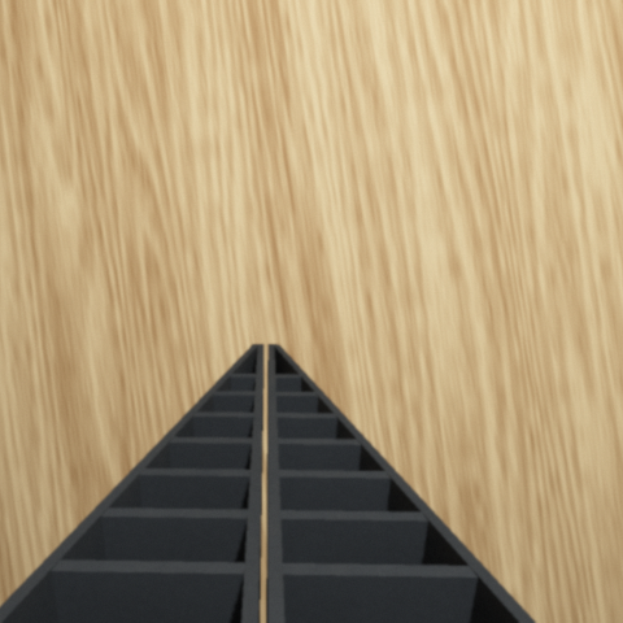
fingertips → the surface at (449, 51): 13.8 centimetres
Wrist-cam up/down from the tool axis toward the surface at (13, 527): down
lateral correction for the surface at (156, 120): left 4.2 centimetres
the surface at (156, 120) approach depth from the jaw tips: 8.5 centimetres
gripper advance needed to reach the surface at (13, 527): 3.5 centimetres
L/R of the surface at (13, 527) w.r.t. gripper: left
